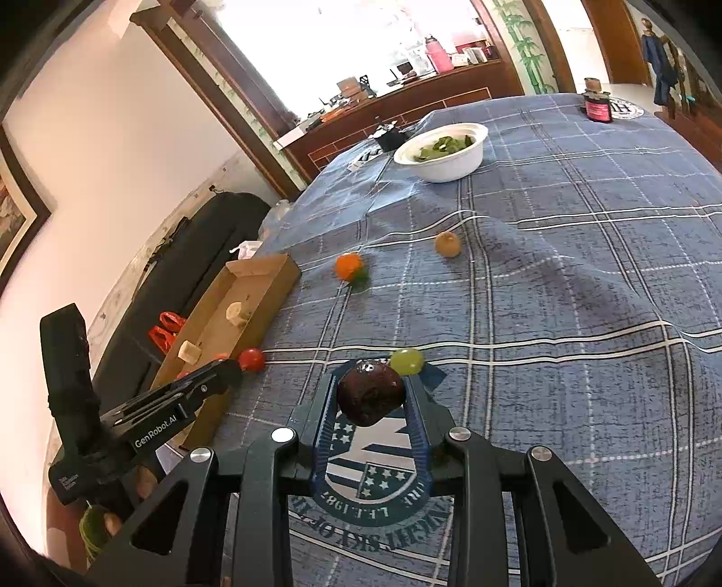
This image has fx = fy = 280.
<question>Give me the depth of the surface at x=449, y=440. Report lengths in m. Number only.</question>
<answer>0.08</answer>
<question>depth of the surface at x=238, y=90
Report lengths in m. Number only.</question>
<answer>1.05</answer>
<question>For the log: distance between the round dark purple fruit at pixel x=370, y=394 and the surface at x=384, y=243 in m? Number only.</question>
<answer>0.25</answer>
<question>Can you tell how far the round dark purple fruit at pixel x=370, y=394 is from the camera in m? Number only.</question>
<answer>0.11</answer>
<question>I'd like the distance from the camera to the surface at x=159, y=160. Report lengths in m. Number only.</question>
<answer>1.09</answer>
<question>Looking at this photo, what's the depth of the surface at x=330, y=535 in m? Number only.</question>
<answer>0.15</answer>
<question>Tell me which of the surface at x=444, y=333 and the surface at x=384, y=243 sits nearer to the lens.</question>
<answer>surface at x=444, y=333</answer>
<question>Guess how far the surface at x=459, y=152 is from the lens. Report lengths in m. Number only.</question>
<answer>0.30</answer>
